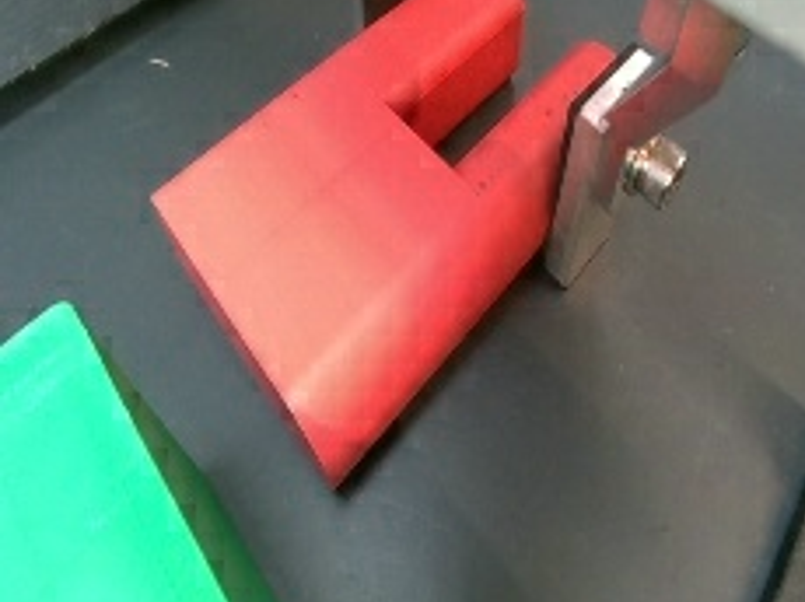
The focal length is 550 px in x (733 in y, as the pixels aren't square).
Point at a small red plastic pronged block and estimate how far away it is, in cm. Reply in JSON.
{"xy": [327, 236], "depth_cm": 11.1}
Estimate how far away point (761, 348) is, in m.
0.125
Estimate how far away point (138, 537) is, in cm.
6.0
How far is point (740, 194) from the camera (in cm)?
14.6
